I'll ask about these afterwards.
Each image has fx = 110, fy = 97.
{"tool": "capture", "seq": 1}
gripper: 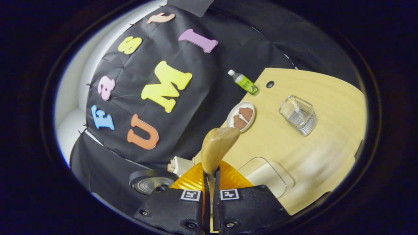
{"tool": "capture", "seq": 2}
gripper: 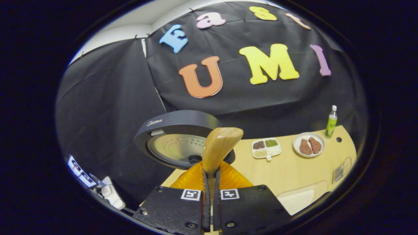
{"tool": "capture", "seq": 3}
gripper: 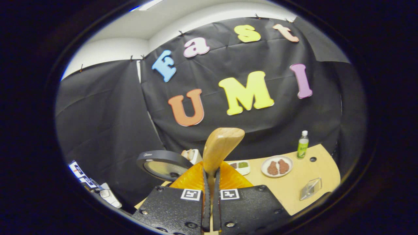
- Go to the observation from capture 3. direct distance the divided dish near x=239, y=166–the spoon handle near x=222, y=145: 65.1 centimetres
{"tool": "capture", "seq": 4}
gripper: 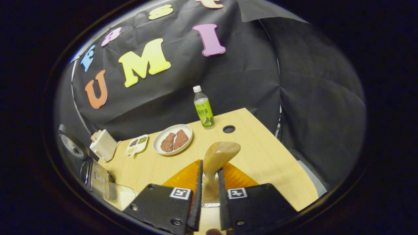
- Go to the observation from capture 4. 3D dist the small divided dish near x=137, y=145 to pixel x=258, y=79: 90.8 centimetres
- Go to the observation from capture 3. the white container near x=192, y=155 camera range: 64.2 centimetres
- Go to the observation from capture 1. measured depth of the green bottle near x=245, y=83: 49.8 centimetres
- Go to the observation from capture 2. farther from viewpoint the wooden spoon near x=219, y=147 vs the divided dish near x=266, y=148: the divided dish
